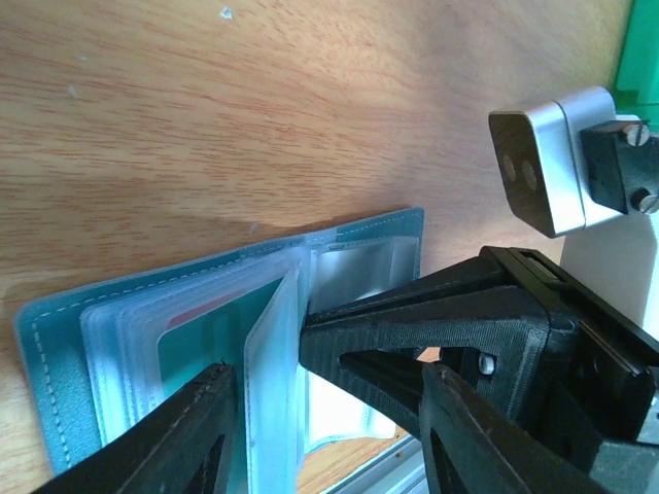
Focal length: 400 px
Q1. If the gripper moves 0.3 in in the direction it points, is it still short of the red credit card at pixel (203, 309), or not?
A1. Yes.

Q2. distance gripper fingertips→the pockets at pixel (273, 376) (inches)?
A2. 1.3 in.

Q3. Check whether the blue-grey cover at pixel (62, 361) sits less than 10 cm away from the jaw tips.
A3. Yes.

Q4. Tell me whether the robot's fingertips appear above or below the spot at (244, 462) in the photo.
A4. Above.

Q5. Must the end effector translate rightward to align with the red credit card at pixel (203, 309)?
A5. No.

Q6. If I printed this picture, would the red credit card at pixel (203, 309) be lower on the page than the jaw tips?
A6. No.

